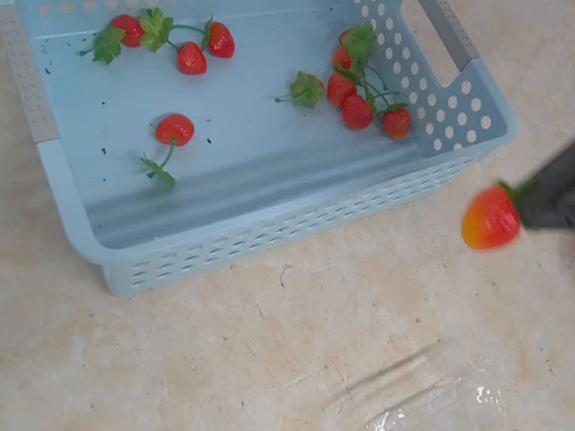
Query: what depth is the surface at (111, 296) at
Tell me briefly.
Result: Around 282 millimeters.
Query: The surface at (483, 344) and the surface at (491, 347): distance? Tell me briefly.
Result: About 7 millimeters apart.
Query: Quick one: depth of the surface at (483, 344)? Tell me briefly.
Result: Estimated at 352 millimeters.
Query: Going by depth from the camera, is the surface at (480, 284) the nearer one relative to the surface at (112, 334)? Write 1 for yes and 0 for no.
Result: 0
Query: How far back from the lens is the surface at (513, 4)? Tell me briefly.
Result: Around 550 millimeters.
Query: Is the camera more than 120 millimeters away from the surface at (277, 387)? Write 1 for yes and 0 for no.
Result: 1
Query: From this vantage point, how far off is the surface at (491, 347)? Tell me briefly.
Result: Around 353 millimeters.
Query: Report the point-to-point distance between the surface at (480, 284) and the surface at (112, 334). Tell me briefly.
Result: About 269 millimeters apart.
